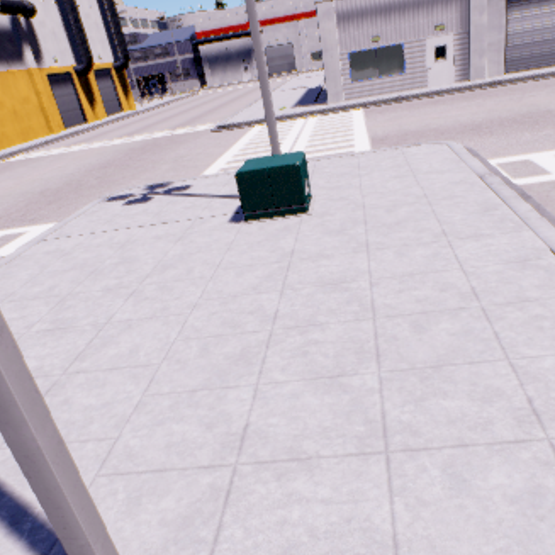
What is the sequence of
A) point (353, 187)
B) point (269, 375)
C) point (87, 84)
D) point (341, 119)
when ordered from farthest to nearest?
point (87, 84) > point (341, 119) > point (353, 187) > point (269, 375)

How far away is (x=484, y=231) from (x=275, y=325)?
13.1 feet

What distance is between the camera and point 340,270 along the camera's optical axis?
8147 mm

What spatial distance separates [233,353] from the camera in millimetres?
6247

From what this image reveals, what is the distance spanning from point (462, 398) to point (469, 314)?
66.4 inches

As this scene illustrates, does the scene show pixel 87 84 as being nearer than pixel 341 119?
No

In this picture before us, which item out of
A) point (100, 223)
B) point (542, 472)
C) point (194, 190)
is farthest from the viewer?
point (194, 190)

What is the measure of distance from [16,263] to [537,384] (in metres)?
10.7

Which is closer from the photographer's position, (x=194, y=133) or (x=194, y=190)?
(x=194, y=190)

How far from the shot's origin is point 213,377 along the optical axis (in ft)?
19.1

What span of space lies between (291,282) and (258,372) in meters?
2.53

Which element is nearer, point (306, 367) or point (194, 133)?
point (306, 367)

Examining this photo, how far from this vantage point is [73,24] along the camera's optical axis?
56.2 metres

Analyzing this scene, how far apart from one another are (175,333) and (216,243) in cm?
384

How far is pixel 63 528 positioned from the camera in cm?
289

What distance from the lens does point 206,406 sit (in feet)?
17.3

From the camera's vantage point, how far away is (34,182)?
84.3 ft

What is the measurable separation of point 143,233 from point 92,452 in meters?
8.04

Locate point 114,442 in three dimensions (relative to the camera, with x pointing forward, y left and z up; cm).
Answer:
(499, 152, -156)

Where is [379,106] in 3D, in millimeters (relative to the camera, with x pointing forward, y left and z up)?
(30925, -5551, 8824)

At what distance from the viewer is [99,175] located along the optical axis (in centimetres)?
2422

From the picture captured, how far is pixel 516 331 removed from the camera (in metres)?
5.55

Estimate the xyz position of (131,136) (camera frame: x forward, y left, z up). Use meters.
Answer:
(39.28, 9.58, 8.91)
